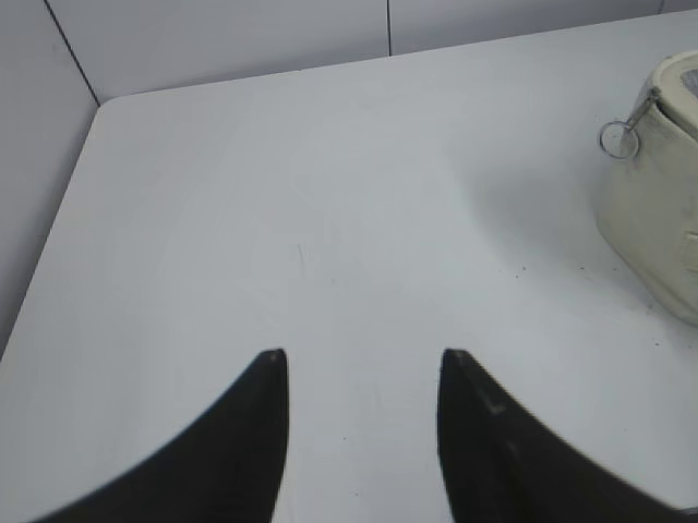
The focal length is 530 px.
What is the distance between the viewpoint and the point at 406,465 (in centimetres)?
34.3

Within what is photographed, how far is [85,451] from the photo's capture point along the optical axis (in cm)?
37.2

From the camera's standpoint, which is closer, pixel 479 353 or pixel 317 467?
pixel 317 467

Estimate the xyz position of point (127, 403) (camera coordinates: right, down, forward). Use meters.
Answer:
(-0.162, 0.117, 0.395)

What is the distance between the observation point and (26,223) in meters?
0.54

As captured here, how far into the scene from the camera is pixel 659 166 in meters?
0.35

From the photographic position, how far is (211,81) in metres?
0.73

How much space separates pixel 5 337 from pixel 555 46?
677mm

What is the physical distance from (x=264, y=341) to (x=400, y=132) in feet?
0.94

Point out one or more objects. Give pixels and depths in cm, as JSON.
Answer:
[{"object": "bag", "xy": [660, 208], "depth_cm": 36.8}]

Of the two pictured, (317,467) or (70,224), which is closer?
(317,467)

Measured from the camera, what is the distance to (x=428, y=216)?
0.49 m

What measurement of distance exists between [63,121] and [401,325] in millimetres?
480

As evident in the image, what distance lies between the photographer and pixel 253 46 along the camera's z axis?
706 mm

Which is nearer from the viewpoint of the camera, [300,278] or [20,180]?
[300,278]

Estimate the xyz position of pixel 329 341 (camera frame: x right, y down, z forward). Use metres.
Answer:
(-0.015, 0.075, 0.412)

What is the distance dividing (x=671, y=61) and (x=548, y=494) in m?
0.39

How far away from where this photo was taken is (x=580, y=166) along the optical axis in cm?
51.8
